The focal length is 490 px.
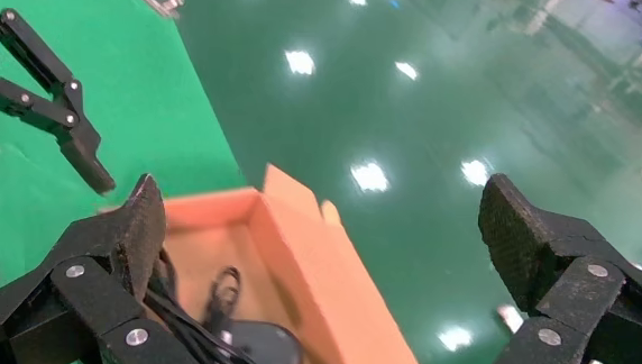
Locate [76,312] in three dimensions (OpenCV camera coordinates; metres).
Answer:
(-0.044, 0.024, 0.087)

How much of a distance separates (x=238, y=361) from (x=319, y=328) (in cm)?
9.3

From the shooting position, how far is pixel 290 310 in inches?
20.98

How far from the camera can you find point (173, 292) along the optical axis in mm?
487

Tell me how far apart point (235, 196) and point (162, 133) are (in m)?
0.16

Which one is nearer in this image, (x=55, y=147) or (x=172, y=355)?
(x=172, y=355)

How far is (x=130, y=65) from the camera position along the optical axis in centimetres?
68.0

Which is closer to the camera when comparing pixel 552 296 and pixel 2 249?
pixel 552 296

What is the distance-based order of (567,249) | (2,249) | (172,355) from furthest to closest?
(2,249) → (567,249) → (172,355)

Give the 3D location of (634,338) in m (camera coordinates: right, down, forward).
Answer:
(0.060, 0.030, 0.099)

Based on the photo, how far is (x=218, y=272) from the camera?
0.53m

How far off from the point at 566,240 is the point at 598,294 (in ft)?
0.08

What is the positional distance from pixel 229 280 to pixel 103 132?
0.799 ft

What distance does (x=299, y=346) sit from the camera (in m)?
0.50

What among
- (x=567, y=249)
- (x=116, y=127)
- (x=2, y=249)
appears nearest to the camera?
(x=567, y=249)

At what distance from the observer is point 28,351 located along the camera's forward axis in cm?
8.9

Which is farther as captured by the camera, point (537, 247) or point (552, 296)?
point (537, 247)

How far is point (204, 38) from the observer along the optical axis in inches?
80.97

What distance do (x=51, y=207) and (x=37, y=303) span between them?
458 millimetres

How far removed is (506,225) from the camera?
0.14m

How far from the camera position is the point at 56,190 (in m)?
0.51

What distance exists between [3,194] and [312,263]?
0.33 meters

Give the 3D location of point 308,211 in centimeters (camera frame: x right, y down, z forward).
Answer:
(-1.7, 3.6, 60.0)
